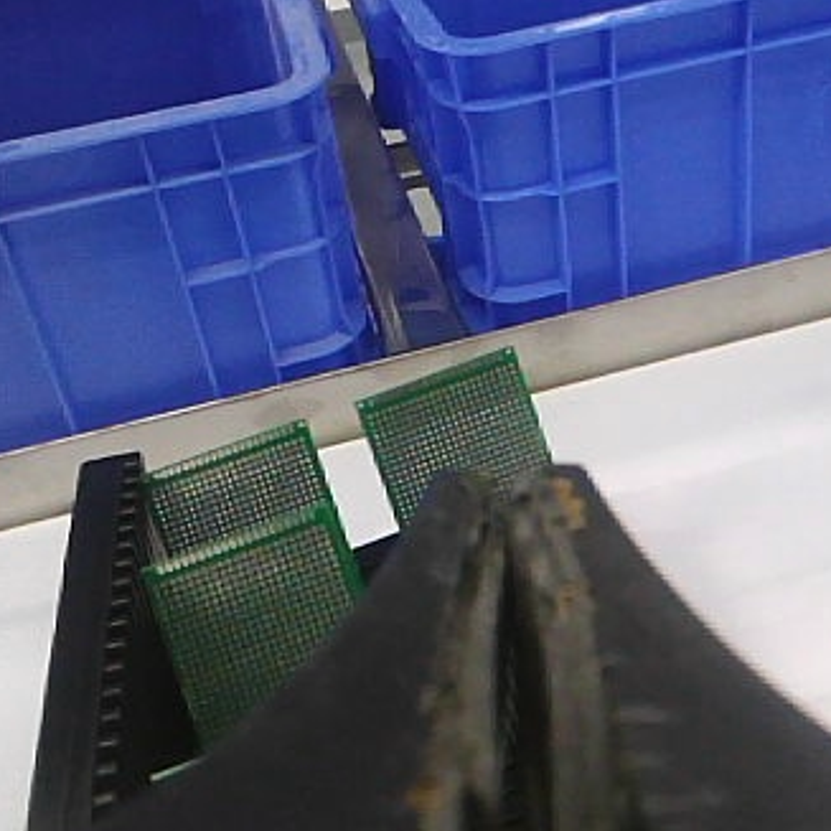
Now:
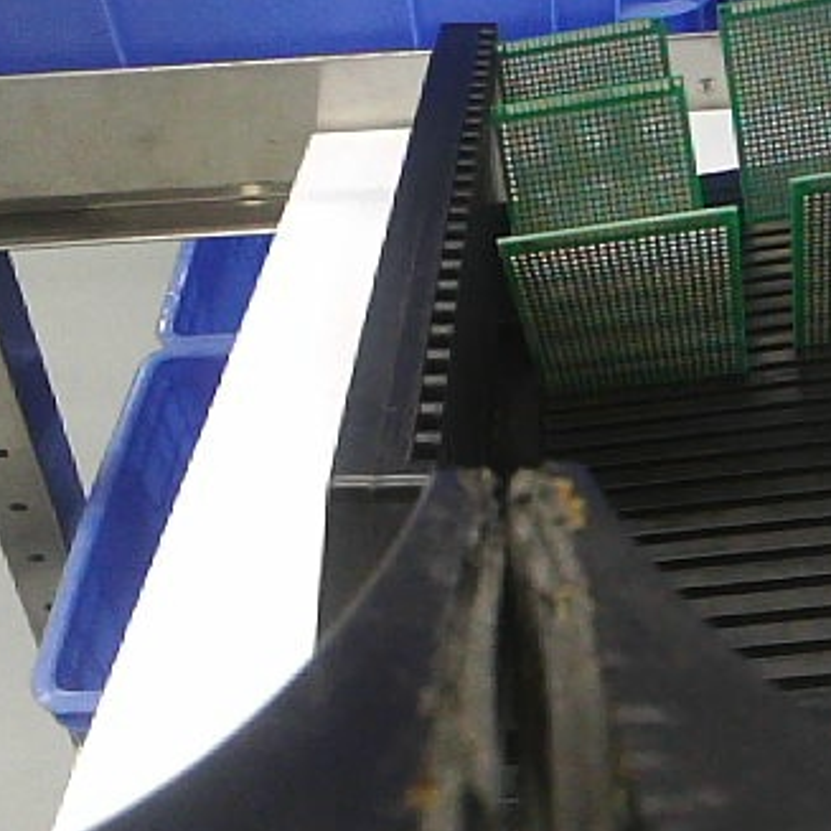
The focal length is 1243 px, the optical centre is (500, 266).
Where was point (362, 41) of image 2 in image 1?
[13, 437]
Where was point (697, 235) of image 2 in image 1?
hidden
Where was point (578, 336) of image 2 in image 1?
hidden
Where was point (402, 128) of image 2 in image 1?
[74, 511]
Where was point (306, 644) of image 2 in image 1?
out of view
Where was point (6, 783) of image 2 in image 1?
out of view
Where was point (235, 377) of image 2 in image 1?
out of view
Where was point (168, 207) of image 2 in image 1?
out of view
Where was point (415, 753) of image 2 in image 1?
on the gripper
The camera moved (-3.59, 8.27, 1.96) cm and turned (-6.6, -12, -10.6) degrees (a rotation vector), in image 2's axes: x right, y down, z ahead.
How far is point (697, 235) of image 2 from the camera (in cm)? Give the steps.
Match in image 1: hidden, so can't triangulate
Estimated depth ≈ 31.2 cm
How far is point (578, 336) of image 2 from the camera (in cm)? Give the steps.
Match in image 1: hidden, so can't triangulate
Estimated depth ≈ 34.4 cm
